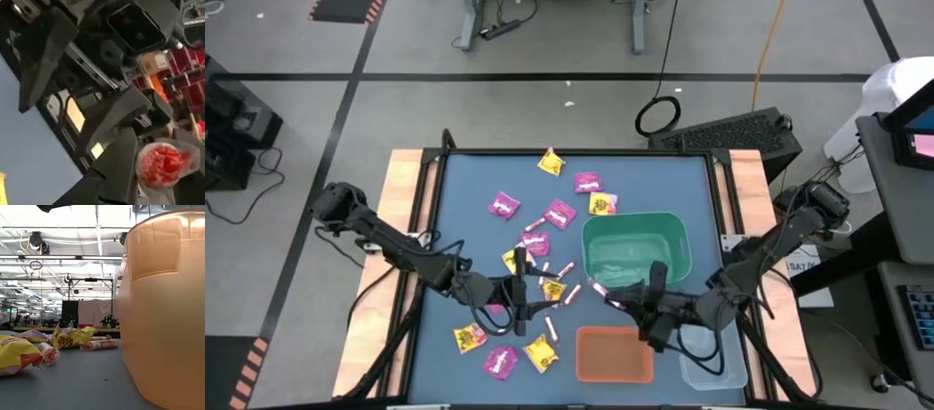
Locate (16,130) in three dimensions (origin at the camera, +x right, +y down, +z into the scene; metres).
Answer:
(-0.152, 0.049, 0.584)

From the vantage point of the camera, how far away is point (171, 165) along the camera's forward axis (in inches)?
3.16

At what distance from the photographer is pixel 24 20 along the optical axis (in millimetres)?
272

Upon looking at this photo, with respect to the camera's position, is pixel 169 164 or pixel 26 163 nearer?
pixel 169 164

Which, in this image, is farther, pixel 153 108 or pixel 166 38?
pixel 153 108

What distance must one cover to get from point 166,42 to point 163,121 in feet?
0.263

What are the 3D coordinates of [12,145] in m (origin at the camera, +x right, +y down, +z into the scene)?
(-0.152, 0.073, 0.555)

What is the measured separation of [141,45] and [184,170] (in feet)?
0.705

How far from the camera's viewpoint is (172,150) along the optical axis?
8.4 cm

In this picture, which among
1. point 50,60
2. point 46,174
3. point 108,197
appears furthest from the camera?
point 46,174

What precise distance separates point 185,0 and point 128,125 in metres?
0.132

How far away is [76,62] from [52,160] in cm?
41.2

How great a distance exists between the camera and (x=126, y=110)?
275 millimetres

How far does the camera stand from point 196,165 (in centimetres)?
7.6

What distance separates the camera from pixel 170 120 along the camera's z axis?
1.012 feet

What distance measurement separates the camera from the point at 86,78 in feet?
0.972

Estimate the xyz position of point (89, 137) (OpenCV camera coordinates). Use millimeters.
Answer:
(-10, 27, 247)

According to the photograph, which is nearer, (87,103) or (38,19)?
(38,19)

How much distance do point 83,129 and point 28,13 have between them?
10.8 centimetres

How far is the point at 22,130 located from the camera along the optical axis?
596mm

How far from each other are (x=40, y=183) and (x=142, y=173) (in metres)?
0.547

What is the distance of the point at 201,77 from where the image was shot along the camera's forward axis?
15.475ft

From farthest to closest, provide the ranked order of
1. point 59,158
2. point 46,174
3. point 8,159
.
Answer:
point 59,158, point 46,174, point 8,159
